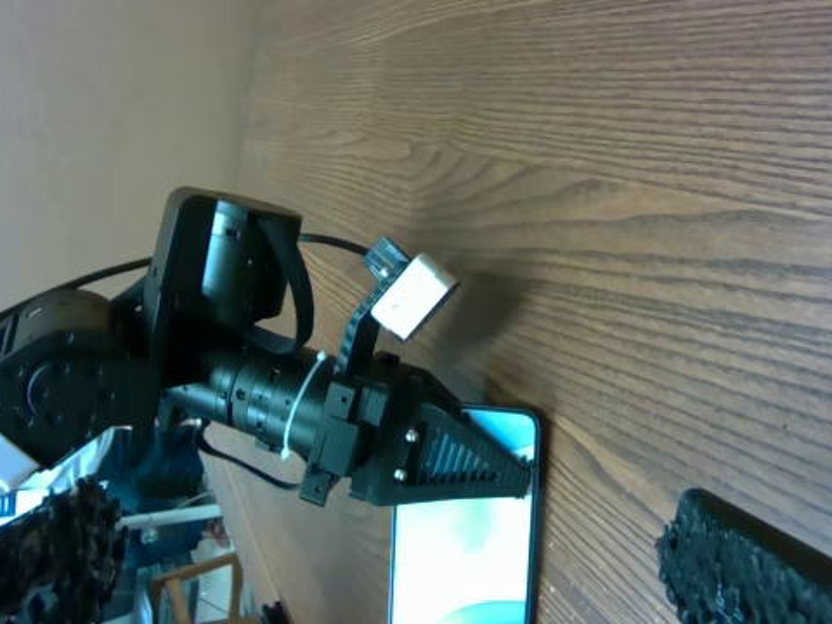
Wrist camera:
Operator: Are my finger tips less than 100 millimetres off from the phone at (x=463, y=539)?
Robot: no
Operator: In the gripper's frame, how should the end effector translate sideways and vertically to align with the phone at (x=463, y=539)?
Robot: right 34 millimetres, then down 186 millimetres
